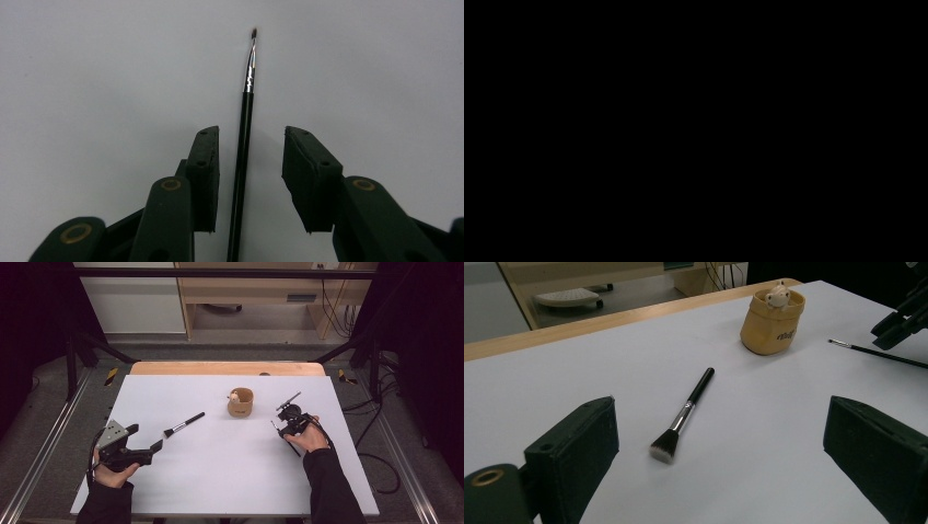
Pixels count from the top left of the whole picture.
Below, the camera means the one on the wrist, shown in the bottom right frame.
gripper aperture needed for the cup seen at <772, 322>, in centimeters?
In reality, the cup seen at <772, 322> is 7.3 cm wide.
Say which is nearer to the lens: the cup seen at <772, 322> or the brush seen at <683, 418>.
Of the cup seen at <772, 322> and the brush seen at <683, 418>, the camera is closer to the brush.
